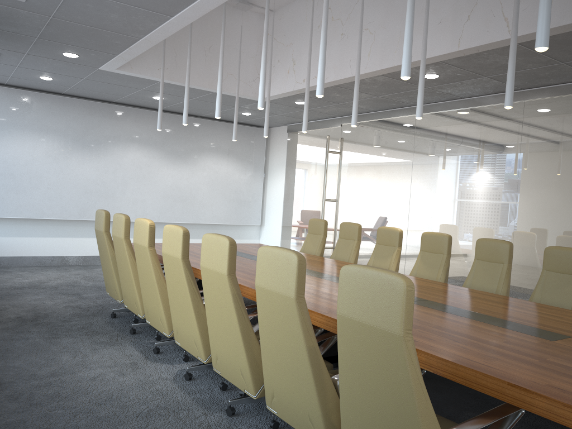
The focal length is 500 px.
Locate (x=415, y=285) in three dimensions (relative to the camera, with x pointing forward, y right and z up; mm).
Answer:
(5139, 1347, -733)

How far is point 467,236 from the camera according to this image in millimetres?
7873

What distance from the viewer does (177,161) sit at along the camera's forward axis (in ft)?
37.3

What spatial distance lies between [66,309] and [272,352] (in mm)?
4634

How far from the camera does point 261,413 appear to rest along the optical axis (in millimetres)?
3905

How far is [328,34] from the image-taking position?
7.50m

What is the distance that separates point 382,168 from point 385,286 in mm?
7469

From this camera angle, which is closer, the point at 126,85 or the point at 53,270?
the point at 126,85

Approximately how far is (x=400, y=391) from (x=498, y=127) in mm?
6318

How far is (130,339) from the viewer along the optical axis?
5581 mm

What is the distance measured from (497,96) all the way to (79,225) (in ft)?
27.5

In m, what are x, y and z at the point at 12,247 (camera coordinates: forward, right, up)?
(9.76, -5.40, -0.64)

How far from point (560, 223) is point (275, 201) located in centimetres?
703

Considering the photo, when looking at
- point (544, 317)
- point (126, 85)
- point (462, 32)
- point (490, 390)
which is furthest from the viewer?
point (126, 85)

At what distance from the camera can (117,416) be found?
3670mm

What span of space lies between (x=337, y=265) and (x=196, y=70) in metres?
4.24

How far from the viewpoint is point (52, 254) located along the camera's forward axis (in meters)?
10.2

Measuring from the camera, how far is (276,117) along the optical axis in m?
11.1

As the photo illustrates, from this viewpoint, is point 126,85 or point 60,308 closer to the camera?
point 60,308

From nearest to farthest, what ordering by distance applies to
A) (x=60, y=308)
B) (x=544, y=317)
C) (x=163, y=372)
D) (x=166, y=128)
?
1. (x=544, y=317)
2. (x=163, y=372)
3. (x=60, y=308)
4. (x=166, y=128)

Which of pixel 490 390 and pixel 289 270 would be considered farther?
pixel 289 270

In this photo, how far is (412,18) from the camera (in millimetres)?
3570

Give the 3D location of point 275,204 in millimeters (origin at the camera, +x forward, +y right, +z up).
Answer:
(12494, -275, 261)
